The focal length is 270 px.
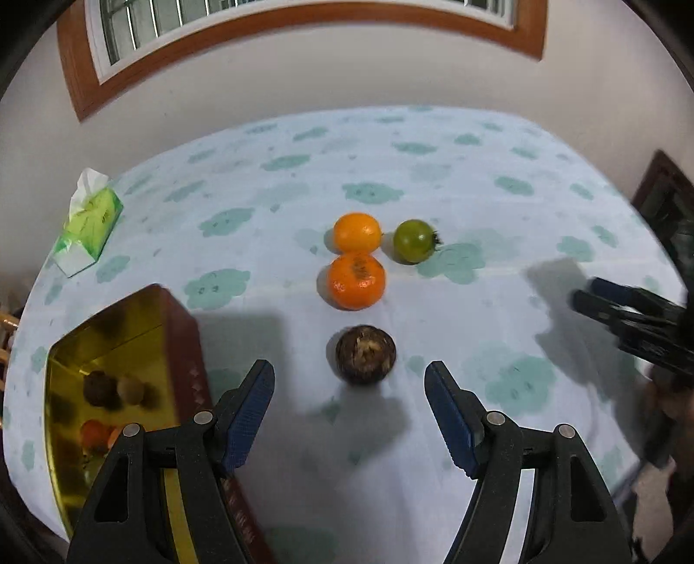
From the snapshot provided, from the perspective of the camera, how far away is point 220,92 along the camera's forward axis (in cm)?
50.9

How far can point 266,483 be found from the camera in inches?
5.10

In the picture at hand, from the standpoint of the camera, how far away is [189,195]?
0.307 metres

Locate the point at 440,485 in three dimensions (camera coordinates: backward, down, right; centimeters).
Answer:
(-12.5, 11.7, 5.6)

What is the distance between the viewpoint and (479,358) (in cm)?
17.1

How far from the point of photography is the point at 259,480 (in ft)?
0.429

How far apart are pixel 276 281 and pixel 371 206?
125 millimetres

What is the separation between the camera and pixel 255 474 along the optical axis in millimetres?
133

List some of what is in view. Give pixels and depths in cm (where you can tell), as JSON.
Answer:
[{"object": "orange mandarin", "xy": [356, 281], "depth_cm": 17.5}, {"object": "green tissue pack", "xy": [88, 226]}, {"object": "green tomato-like fruit", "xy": [414, 241], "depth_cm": 20.0}, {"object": "dark brown round fruit", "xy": [365, 354], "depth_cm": 15.3}]

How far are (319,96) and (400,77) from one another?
0.233 m

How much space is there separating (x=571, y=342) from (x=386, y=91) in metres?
0.749

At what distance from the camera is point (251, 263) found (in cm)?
22.9

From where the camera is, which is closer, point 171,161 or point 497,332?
point 497,332

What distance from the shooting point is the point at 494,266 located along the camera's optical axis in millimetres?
217

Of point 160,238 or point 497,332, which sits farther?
point 160,238

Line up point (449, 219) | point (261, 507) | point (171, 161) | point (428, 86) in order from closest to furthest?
1. point (261, 507)
2. point (449, 219)
3. point (171, 161)
4. point (428, 86)

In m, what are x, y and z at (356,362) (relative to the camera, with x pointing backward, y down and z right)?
(-0.152, 0.040, 0.005)

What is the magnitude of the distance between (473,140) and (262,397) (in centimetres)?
48.5
